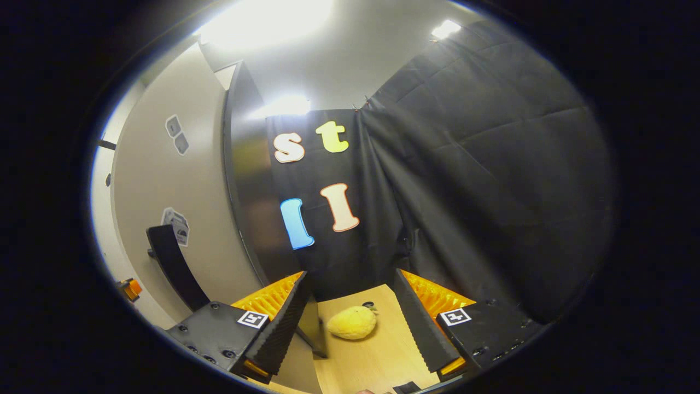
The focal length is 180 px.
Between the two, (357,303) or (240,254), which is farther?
(357,303)

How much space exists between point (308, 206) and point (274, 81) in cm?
130.6

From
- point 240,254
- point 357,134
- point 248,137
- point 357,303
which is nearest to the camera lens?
point 240,254

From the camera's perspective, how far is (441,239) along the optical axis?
713 mm

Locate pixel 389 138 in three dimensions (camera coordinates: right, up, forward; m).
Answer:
(0.238, 0.430, 0.975)

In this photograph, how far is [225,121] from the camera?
24.8cm

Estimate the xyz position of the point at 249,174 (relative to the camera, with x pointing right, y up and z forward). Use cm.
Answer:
(-23.1, 6.9, 34.7)

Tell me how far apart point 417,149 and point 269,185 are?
27.04 inches

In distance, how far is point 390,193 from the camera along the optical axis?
1.064 m

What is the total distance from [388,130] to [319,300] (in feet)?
4.025

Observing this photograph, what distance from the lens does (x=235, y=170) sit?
0.274 m

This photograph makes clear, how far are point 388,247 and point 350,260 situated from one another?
0.253 m

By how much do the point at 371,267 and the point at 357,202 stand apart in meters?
0.498

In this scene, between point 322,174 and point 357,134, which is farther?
point 357,134

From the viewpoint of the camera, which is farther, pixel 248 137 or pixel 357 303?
pixel 357 303

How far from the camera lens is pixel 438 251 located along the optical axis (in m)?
0.729

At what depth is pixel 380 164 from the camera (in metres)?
1.122

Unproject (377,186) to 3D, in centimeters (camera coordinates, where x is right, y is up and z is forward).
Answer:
(17.7, 10.7, 111.5)

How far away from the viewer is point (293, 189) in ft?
3.041

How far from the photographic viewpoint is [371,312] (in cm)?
52.1

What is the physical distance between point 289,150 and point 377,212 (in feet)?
2.277

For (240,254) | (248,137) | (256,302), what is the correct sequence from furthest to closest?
1. (248,137)
2. (240,254)
3. (256,302)

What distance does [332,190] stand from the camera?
103.8 centimetres
